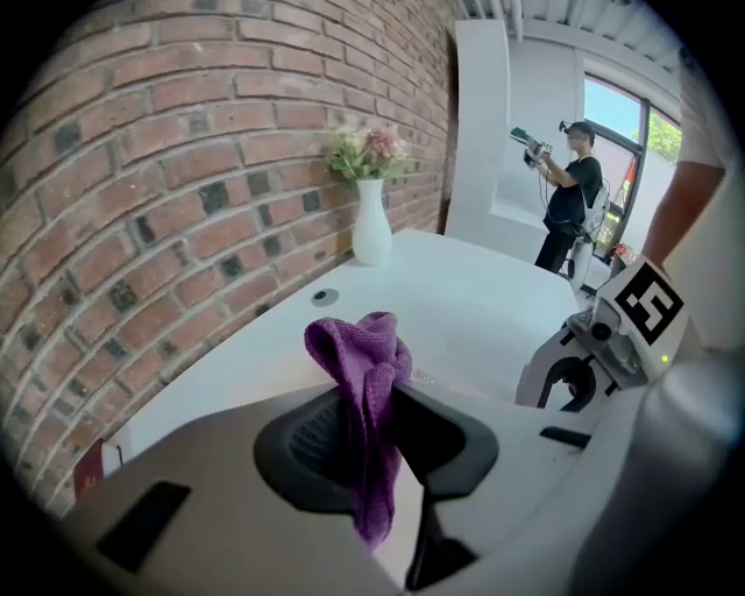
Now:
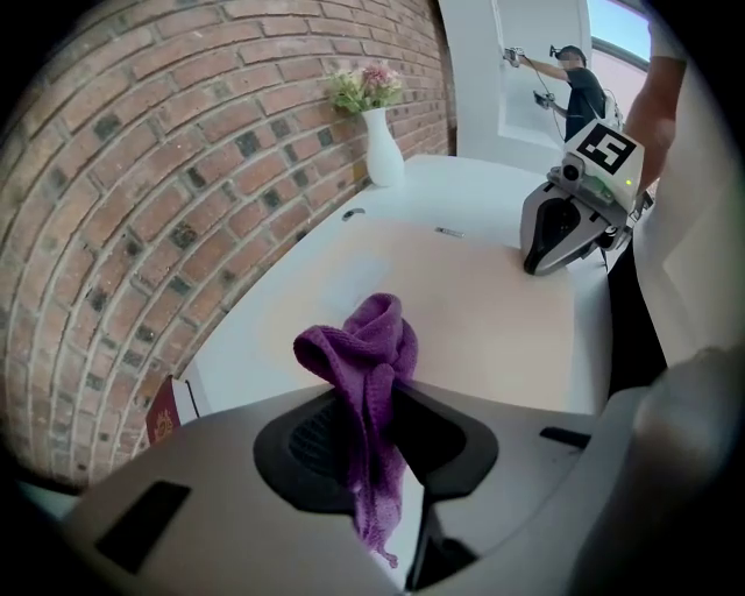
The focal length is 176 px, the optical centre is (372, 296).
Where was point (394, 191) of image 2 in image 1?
[376, 271]
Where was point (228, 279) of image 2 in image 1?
[169, 352]
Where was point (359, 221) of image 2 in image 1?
hidden
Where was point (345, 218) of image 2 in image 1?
[315, 299]
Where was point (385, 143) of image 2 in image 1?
[376, 215]
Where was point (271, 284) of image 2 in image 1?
[215, 370]
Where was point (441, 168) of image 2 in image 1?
[430, 250]
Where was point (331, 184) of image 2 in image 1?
[307, 254]
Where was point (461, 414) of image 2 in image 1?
on the gripper
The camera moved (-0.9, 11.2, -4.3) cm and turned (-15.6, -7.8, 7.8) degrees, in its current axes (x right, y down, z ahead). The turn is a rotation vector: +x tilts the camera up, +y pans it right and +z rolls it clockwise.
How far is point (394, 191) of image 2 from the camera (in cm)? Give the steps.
In image 1: (376, 271)
Lens distortion: too large to triangulate
Depth ≈ 43.7 cm
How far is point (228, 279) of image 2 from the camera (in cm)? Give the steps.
In image 1: (169, 352)
Lens distortion: too large to triangulate
Depth ≈ 30.8 cm
